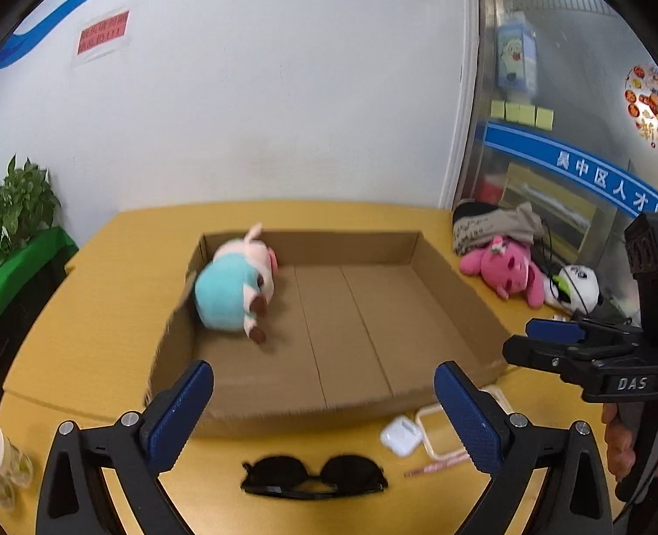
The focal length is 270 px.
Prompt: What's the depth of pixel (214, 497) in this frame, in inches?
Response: 6.7

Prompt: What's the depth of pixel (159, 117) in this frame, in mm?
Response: 583

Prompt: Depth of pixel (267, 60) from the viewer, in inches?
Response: 24.4

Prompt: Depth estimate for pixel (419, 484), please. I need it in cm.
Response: 20.3

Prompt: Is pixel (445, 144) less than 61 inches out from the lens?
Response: yes

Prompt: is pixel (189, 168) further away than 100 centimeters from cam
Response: no

